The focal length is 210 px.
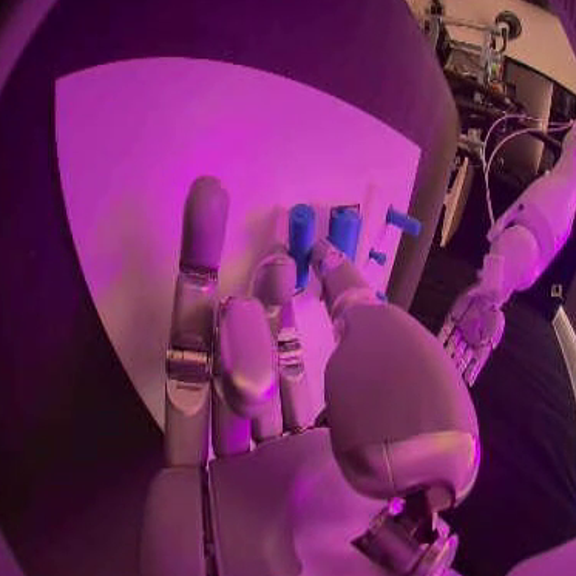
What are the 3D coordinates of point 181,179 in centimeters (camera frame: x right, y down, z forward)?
(-5.3, -4.3, 9.1)

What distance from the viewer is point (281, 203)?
0.136 metres

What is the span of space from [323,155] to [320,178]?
0.015 meters

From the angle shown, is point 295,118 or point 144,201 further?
point 295,118

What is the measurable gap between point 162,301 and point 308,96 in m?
0.135

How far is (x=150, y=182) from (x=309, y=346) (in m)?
0.196

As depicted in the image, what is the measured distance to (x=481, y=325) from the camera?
263mm

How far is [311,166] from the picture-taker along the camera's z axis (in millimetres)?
140

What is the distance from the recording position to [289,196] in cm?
13.9

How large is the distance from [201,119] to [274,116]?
44 millimetres

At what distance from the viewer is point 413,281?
0.547 meters

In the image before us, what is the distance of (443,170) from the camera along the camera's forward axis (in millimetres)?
409

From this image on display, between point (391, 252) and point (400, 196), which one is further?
point (391, 252)

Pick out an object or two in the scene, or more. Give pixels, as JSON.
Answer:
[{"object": "cylinder", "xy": [300, 233]}]

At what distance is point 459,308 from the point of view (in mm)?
313

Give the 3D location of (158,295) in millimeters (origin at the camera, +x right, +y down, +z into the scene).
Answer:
(-71, 2, 102)

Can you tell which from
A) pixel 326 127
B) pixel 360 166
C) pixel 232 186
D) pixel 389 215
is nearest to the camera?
pixel 232 186

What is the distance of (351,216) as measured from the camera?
148 mm
